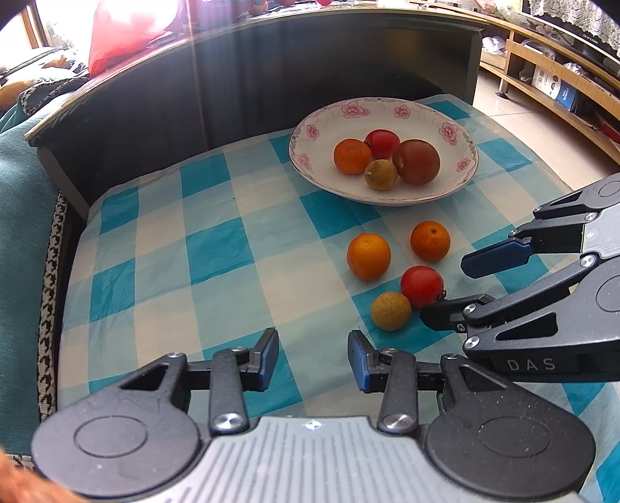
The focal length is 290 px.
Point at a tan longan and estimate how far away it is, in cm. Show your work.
Location: (391, 311)
Edges: (376, 325), (405, 296)
Size in the image = √((405 - 376)² + (325 - 296)²) = 41 px
True size ≈ 2.6 cm
Distance from the camera = focal length · true size / size in the image = 290 · 2.6 / 41 = 18.4 cm
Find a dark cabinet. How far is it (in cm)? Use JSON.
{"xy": [310, 69], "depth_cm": 27.8}
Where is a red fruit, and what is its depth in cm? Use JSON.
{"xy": [422, 286], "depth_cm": 17.5}
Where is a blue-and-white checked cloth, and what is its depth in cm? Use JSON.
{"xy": [217, 247], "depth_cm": 23.5}
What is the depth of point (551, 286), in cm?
8.4
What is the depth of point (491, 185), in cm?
24.3
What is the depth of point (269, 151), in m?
0.306
